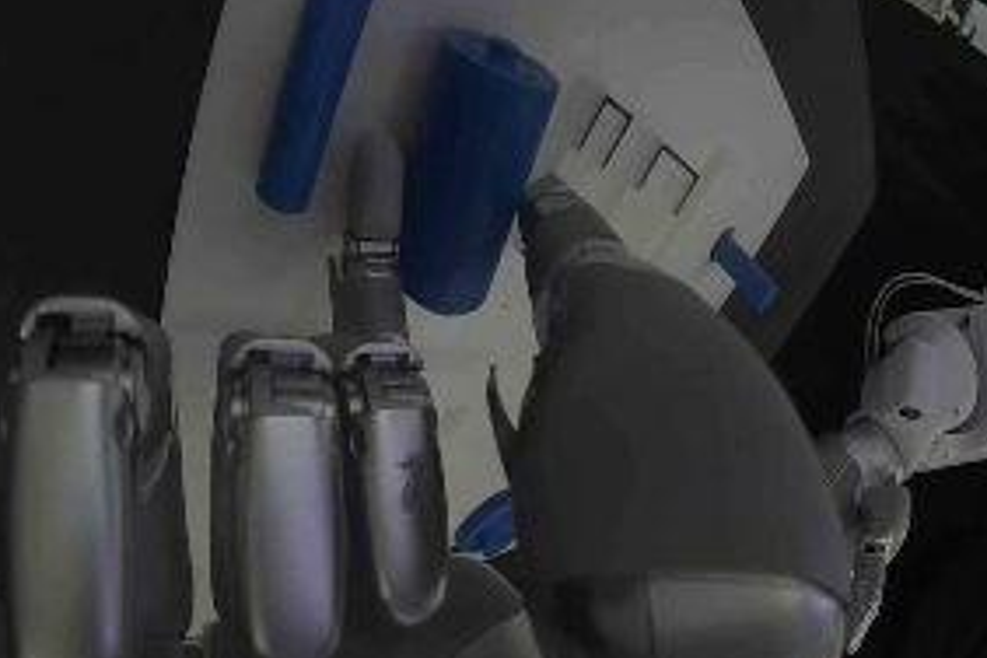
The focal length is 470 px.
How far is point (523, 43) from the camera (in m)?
0.136
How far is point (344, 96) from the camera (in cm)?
11.9
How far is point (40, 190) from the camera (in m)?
0.092
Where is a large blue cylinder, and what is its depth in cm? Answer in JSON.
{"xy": [488, 106], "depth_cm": 10.9}
